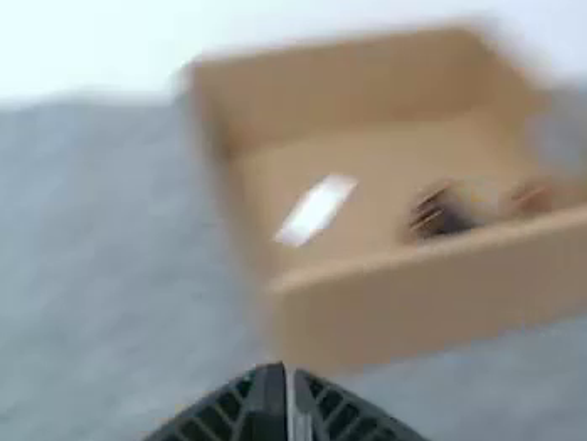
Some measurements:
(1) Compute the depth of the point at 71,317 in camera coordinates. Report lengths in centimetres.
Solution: About 36.2 cm.
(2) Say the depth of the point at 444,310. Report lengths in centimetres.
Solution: Close to 32.7 cm.
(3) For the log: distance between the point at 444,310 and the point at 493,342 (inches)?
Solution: Approximately 1.4 in.
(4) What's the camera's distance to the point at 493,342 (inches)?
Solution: I'd estimate 13.6 in.
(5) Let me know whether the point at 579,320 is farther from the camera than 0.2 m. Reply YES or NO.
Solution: YES
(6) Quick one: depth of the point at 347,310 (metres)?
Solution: Depth: 0.310 m.
